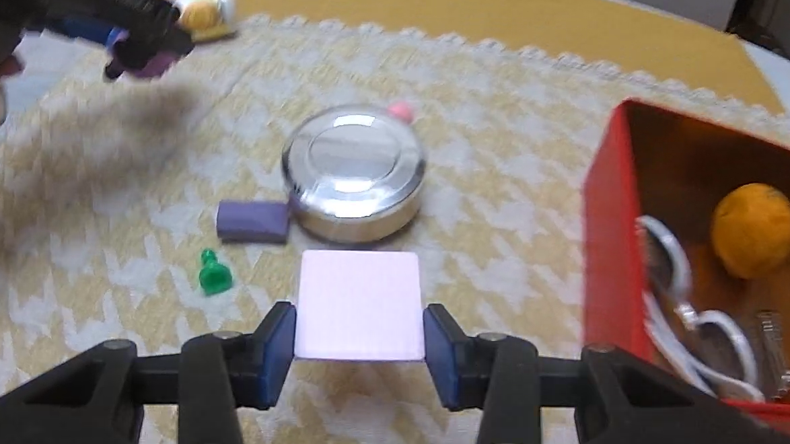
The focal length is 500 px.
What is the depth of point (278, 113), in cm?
34.1
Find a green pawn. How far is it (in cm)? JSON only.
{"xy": [212, 274], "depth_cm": 23.5}
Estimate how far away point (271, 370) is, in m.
0.102
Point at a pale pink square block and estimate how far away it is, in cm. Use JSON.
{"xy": [361, 304], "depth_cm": 14.6}
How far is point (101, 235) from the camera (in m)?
0.264
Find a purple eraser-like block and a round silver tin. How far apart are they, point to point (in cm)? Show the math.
Purple eraser-like block: pixel (254, 220), depth ≈ 25.7 cm
Round silver tin: pixel (354, 175), depth ≈ 25.1 cm
Difference across the image ≈ 5.7 cm
Depth difference = 25.7 - 25.1 = 0.6 cm
Straight-line distance = √(difference across the image² + depth difference²) = √(5.7² + 0.6²) = 5.7 cm
